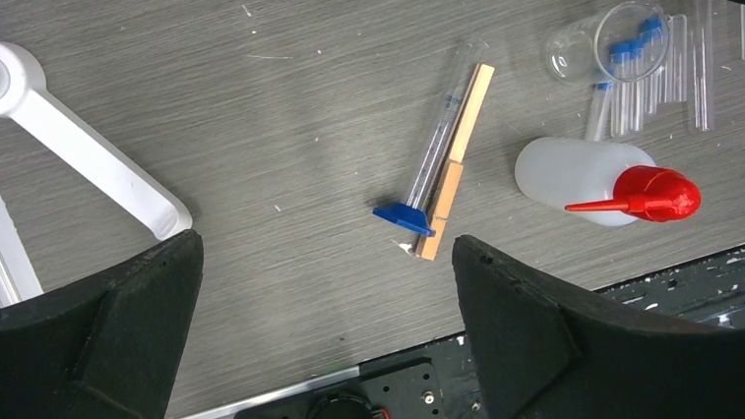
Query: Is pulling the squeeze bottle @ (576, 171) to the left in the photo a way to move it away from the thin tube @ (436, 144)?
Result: no
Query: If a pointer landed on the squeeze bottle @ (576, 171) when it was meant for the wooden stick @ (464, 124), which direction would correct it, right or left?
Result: left
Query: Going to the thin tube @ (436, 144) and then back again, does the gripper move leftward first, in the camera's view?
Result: no
